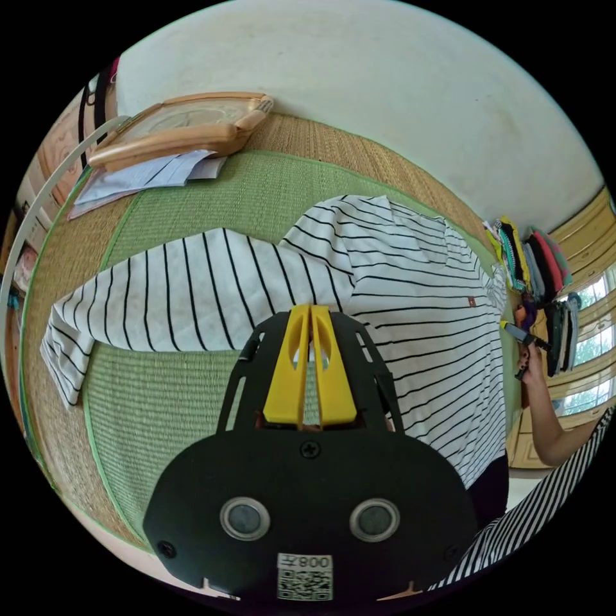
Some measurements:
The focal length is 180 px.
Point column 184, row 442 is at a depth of 141 mm.
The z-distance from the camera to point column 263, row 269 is 207 mm.
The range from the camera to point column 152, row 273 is 172 mm.
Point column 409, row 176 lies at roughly 455 mm from the camera.
